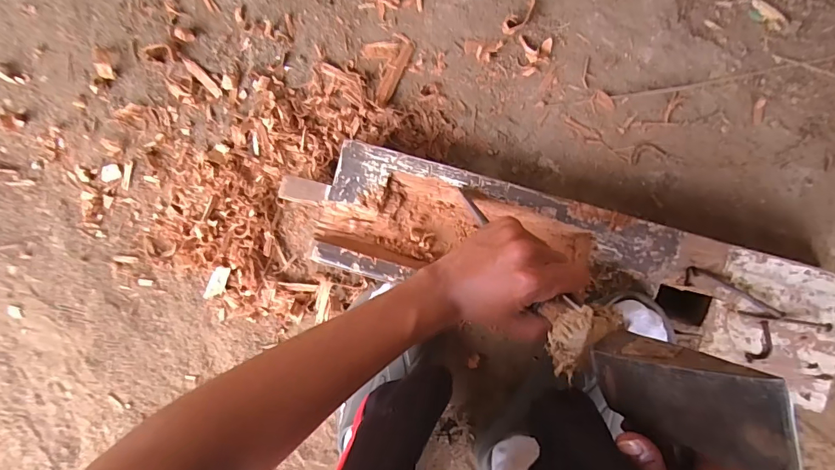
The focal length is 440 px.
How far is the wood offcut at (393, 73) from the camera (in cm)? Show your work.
Endpoints: (410, 41), (378, 105)
True size ≈ 8.0 cm
Size in the image = √((410 - 378)² + (105 - 41)²) = 72 px
Distance = focal length × true size / size in the image = 440 × 8.0 / 72 = 48.9 cm
